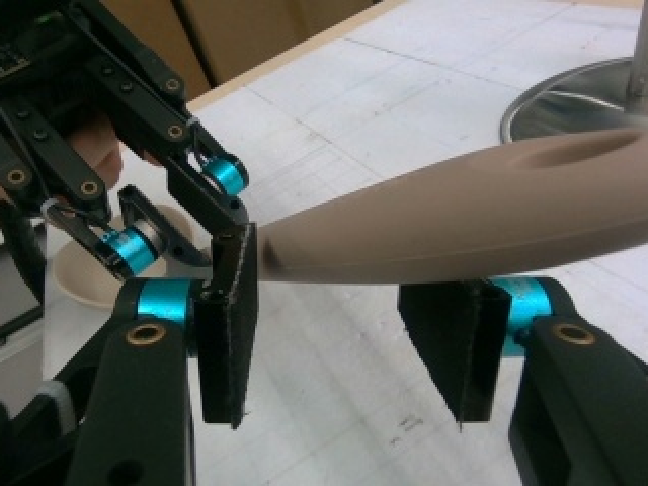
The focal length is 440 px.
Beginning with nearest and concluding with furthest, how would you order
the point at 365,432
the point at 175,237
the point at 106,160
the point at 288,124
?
the point at 175,237 → the point at 365,432 → the point at 106,160 → the point at 288,124

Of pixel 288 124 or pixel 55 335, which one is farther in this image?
pixel 288 124

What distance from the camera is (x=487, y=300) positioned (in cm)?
8.1

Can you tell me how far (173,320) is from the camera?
0.08m

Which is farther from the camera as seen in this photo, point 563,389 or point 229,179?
point 229,179

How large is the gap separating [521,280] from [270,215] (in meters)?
0.23

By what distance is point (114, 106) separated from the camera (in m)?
0.17

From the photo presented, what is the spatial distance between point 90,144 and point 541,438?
191mm

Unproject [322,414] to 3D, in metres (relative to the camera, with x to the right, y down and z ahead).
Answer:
(-0.001, 0.074, 0.190)

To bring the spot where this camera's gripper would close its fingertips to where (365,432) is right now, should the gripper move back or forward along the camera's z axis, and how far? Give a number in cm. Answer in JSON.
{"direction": "forward", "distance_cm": 6.7}

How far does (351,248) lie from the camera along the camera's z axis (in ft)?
0.29

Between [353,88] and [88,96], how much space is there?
27.9 cm

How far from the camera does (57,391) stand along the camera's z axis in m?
0.07

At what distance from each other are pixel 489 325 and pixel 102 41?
0.17 meters

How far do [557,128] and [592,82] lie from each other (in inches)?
2.13

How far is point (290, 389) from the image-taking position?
202 mm

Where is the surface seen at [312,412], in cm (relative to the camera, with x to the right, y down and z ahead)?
(-0.5, 7.4, 19.2)

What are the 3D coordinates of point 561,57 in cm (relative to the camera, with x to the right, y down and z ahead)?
(17.7, -13.9, 34.3)

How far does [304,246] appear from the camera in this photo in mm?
97

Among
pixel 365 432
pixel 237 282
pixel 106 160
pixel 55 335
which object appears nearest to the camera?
pixel 237 282

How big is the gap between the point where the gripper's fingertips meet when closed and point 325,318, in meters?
0.12

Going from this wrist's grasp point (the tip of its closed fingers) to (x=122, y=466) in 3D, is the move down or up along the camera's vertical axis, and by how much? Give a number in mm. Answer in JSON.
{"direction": "down", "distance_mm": 17}

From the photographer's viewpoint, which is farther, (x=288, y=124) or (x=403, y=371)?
(x=288, y=124)

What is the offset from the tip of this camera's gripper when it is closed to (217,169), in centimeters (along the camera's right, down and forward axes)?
(-3.9, -3.5, 4.7)

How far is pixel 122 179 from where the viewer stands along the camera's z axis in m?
0.41

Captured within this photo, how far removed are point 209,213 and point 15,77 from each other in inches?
3.20

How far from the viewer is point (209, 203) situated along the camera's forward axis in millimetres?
158
